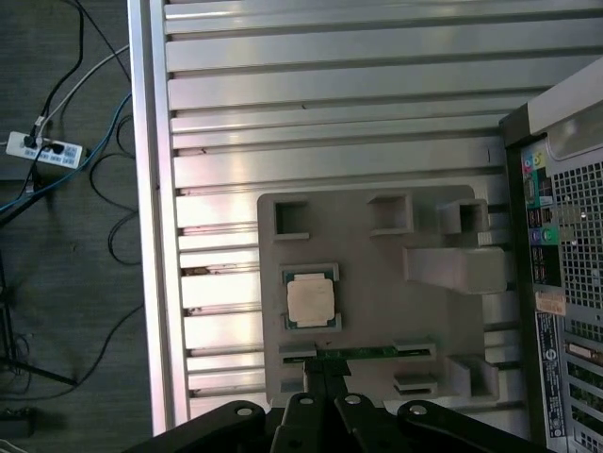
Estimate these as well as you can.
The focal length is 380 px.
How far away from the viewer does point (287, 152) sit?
37.5 cm
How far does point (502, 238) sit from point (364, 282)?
15.0 cm
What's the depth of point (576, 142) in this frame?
29.3 cm
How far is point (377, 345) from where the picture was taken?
36.4 cm
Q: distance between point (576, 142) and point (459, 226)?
10.9 cm
